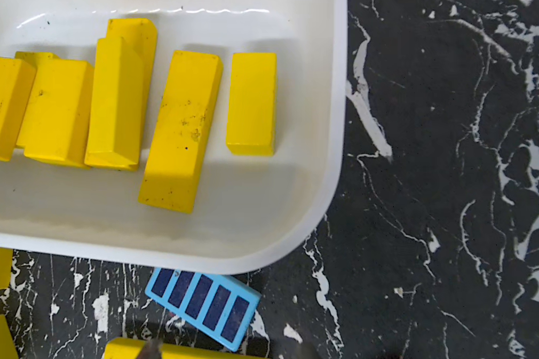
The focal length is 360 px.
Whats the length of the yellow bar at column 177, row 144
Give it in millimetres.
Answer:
My estimate is 88 mm.
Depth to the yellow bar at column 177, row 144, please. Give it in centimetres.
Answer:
Roughly 20.7 cm from the viewpoint.
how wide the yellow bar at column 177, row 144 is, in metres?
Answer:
Best guess: 0.031 m.
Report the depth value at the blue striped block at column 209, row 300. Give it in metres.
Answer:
0.191 m or so.
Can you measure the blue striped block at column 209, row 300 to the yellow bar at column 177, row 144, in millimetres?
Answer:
approx 82 mm
